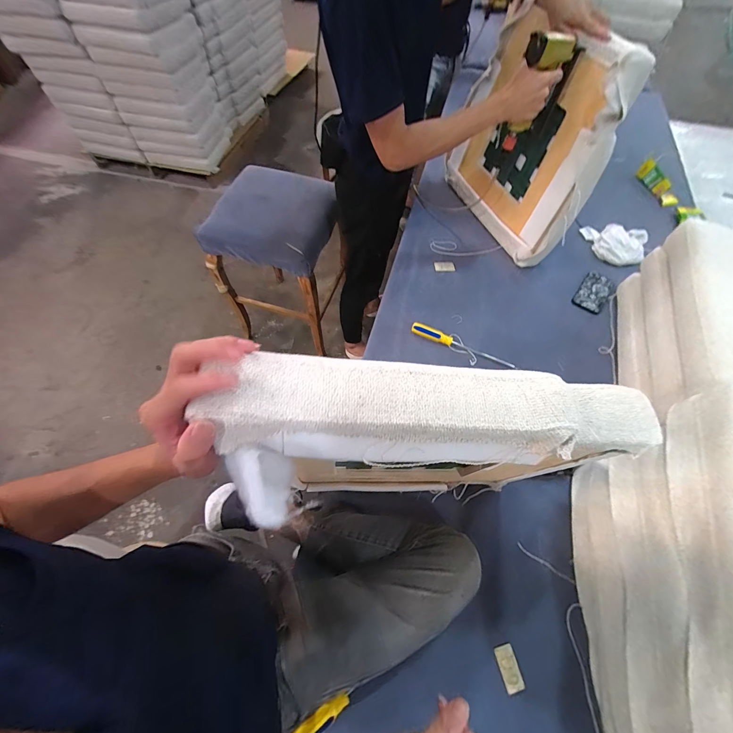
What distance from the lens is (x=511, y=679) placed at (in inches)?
21.97

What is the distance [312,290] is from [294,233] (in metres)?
0.223

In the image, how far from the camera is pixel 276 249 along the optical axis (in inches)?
44.33

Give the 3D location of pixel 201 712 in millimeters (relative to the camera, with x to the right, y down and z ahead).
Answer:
(-137, 286, 270)

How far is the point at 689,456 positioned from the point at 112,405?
6.719 ft

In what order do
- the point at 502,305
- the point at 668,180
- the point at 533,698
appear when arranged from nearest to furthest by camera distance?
the point at 533,698
the point at 502,305
the point at 668,180

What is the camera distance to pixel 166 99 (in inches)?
73.94

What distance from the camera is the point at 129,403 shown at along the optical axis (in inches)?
63.97

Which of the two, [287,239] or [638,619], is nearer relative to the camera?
[638,619]

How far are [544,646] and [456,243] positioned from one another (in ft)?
3.383

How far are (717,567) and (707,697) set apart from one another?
0.134 meters

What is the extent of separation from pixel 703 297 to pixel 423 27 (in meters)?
0.781

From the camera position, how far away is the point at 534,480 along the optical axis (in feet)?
2.321

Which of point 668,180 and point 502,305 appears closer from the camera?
point 502,305

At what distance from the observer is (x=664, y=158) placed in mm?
1324

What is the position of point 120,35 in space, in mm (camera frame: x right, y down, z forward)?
(-1290, -1735, 1703)

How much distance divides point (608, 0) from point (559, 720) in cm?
279.8

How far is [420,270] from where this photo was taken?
1029 mm

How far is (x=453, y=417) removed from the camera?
0.945ft

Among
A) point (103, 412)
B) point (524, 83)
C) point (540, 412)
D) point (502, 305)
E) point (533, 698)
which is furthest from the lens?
point (103, 412)

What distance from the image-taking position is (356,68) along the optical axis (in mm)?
704

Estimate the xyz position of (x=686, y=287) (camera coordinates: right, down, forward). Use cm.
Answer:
(69.4, -17.1, 70.7)
